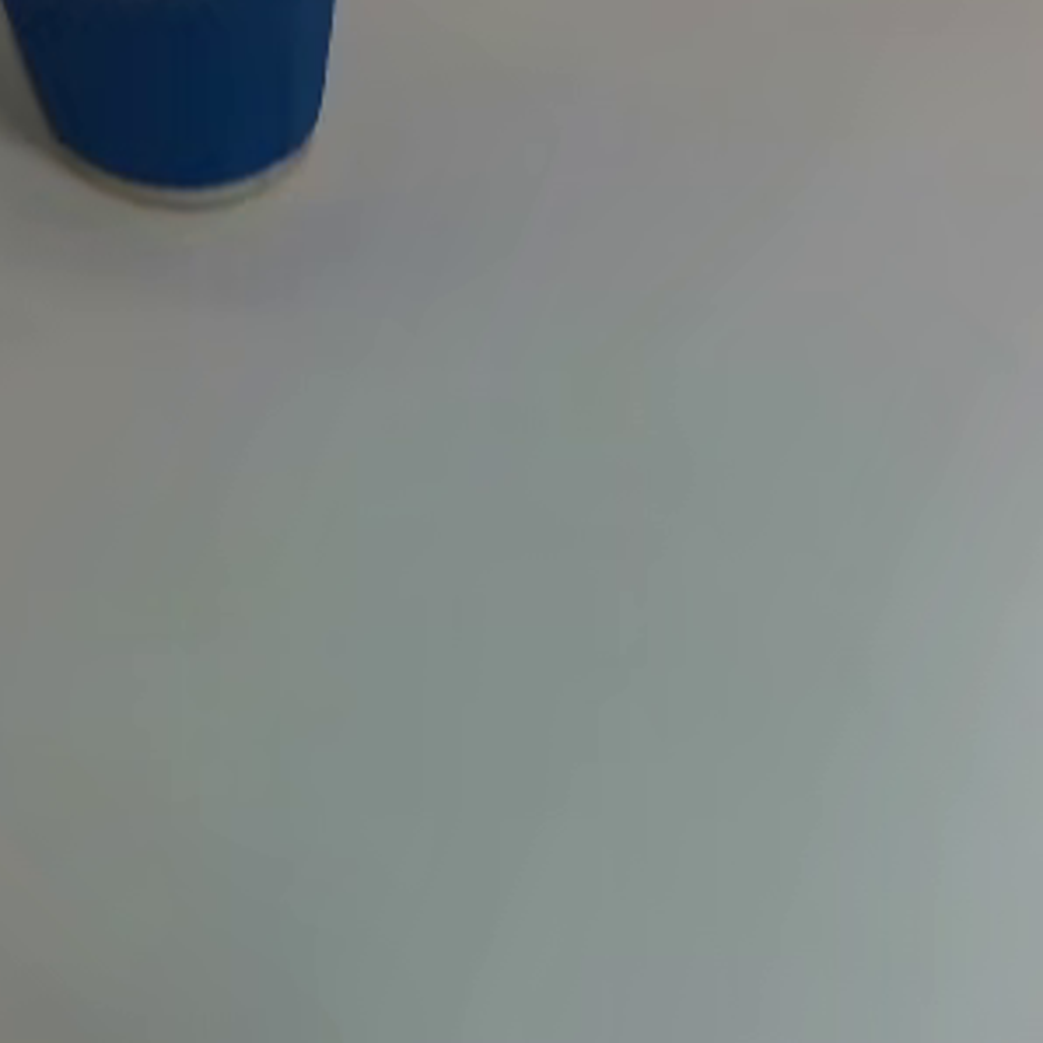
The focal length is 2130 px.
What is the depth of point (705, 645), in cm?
32.5
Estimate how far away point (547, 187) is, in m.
0.366
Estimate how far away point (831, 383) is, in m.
0.353
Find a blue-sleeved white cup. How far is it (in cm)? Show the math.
Pixel: (173, 40)
Edge pixels: (26, 61), (327, 61)
Size in the image = 327 - 26 = 301 px
True size ~ 4.6 cm
Distance from the camera = focal length * true size / size in the image = 2130 * 4.6 / 301 = 32.6 cm
